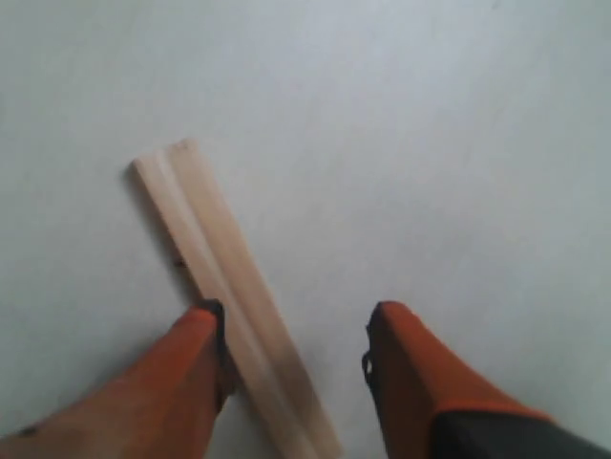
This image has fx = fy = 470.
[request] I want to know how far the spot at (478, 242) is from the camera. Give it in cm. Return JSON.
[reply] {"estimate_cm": 16.7}
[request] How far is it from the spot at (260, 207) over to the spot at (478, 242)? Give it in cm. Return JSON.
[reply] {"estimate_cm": 8.0}
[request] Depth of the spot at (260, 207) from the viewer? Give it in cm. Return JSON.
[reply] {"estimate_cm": 14.4}
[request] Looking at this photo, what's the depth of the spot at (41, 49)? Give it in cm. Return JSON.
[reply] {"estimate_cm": 12.5}
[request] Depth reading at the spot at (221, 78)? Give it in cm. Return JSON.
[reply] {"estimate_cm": 13.9}
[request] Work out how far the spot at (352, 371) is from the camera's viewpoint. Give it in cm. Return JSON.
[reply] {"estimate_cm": 15.4}
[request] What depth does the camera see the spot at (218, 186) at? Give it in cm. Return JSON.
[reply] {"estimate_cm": 13.8}
